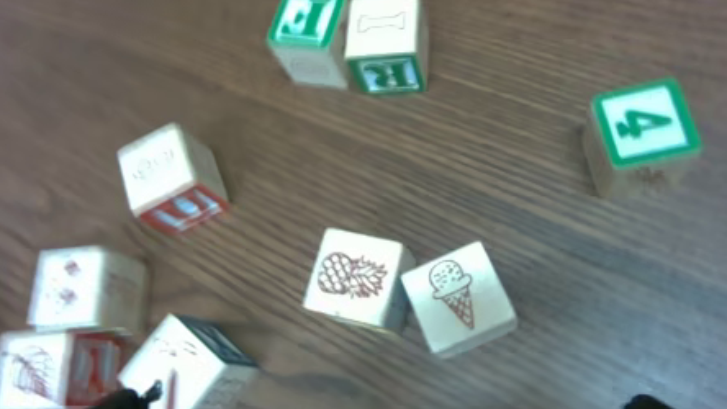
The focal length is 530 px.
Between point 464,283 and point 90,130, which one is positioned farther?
point 90,130

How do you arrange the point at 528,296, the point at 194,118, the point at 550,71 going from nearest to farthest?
the point at 528,296, the point at 550,71, the point at 194,118

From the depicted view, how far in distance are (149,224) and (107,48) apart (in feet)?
0.381

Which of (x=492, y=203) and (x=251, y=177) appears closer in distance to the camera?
(x=492, y=203)

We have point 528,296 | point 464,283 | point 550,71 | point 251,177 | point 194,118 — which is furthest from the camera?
point 194,118

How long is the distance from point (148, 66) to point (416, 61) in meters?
0.155

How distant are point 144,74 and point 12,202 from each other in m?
0.094

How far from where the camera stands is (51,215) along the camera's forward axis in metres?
0.274

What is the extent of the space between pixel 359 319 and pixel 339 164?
83 millimetres

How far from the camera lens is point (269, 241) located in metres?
0.235

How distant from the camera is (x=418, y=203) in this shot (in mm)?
222

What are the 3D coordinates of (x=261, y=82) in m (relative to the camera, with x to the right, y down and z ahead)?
(-0.050, -0.060, 0.268)

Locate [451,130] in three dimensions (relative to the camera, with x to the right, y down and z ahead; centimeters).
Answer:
(3.8, -3.2, 23.0)

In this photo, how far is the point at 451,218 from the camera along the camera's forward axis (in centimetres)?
21.6

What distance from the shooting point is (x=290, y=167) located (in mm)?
246

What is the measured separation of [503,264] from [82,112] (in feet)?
0.767

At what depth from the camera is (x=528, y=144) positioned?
0.716 ft

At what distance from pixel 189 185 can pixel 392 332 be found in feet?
0.332

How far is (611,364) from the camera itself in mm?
180

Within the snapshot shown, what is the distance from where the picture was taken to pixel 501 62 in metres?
0.235

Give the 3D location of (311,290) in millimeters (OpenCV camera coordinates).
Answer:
(-18, 31, 189)

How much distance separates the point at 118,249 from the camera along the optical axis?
255 millimetres

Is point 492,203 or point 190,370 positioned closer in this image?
point 190,370
